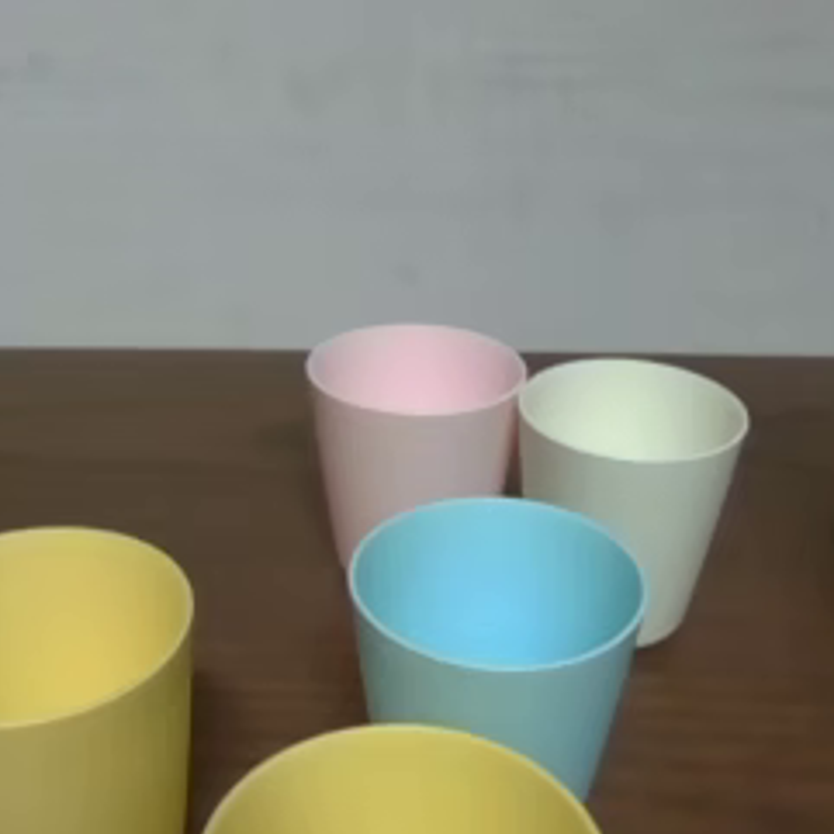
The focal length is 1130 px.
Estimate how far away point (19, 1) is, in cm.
50.0
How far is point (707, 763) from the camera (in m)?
0.354
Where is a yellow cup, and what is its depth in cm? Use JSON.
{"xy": [22, 645], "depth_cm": 29.3}
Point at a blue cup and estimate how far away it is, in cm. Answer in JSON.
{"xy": [496, 590], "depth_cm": 32.2}
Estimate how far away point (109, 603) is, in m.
0.291
